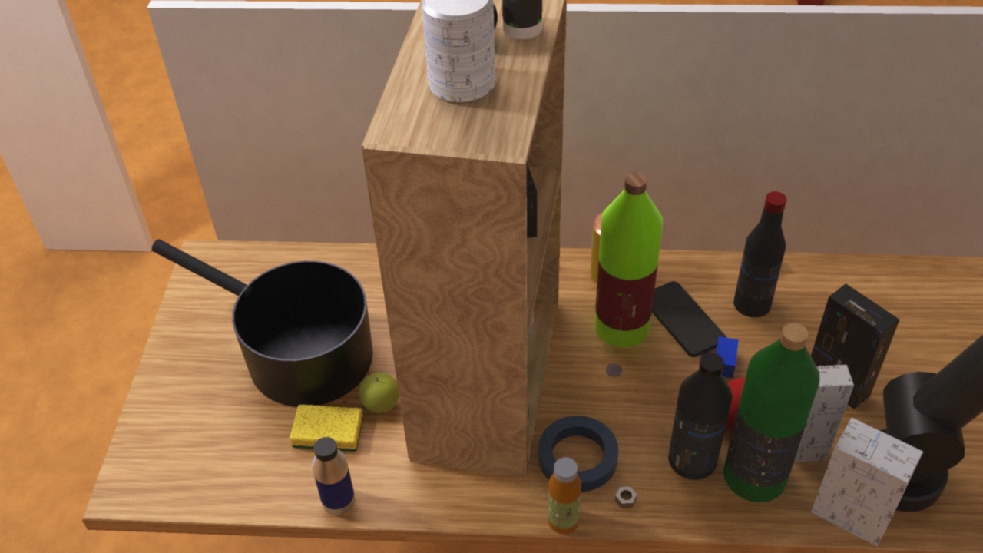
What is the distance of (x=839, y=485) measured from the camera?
1372mm

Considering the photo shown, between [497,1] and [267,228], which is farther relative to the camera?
[267,228]

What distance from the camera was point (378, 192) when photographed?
1139mm

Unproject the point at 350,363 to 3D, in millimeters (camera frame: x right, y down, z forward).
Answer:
(-209, 130, 1569)

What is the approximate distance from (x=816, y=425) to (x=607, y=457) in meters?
0.288

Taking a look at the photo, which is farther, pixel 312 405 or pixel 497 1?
pixel 312 405

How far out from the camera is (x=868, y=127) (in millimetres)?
1781

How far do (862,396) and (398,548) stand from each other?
3.220 feet

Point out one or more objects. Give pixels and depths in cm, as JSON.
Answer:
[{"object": "block", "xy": [728, 355], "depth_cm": 159.9}, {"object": "box", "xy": [855, 339], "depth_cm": 148.3}]

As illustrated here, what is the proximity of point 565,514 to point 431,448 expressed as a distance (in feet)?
0.709

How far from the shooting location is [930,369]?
1.608m

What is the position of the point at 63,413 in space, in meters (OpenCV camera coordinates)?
(-0.951, 0.305, 2.346)

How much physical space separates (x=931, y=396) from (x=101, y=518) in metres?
1.122

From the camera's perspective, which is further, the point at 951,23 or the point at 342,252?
the point at 342,252

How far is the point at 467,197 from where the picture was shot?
3.678 ft

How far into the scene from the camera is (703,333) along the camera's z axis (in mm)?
1658

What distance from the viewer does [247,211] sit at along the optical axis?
2007mm

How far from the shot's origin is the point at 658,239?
1507mm
